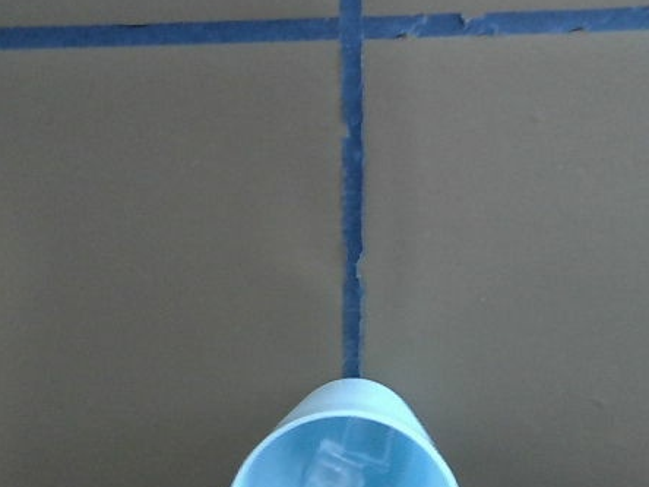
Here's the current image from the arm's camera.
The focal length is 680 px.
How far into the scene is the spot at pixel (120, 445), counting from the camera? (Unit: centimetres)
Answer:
30.7 centimetres.
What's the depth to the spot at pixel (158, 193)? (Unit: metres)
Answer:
0.299 metres.
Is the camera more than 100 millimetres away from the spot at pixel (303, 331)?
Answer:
Yes.
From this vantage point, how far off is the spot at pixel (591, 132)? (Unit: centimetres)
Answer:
28.4 centimetres.
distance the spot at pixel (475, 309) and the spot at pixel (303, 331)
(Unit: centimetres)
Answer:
7.6 centimetres.
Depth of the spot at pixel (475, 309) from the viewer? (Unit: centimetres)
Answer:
29.2 centimetres.
